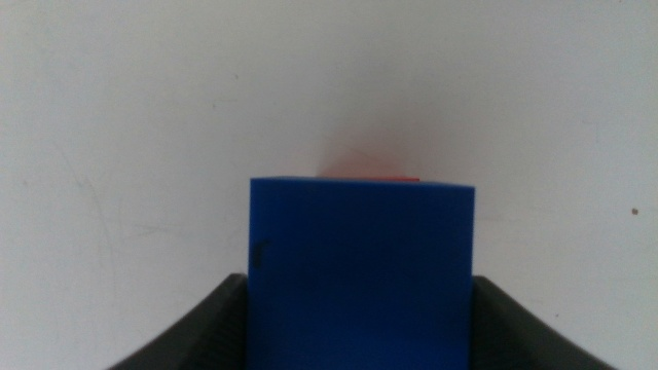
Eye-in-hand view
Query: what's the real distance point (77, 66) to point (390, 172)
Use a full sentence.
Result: Point (77, 66) and point (390, 172) are 174 millimetres apart.
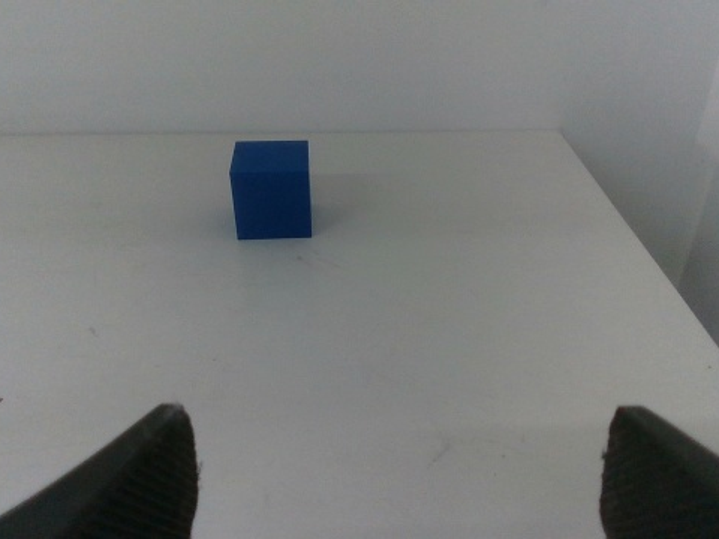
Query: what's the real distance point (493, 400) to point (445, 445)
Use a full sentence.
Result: Point (493, 400) and point (445, 445) are 40 millimetres apart.
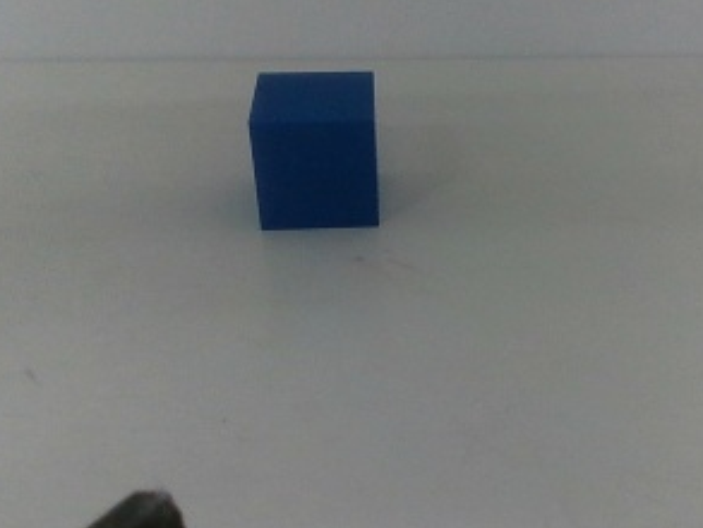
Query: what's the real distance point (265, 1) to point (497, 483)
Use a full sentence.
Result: Point (265, 1) and point (497, 483) are 388 millimetres apart.
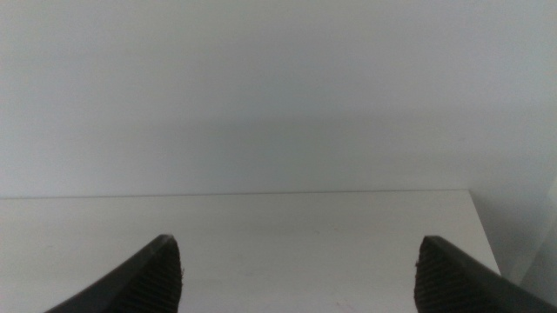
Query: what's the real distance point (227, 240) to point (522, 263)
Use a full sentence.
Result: Point (227, 240) and point (522, 263) are 601 millimetres apart.
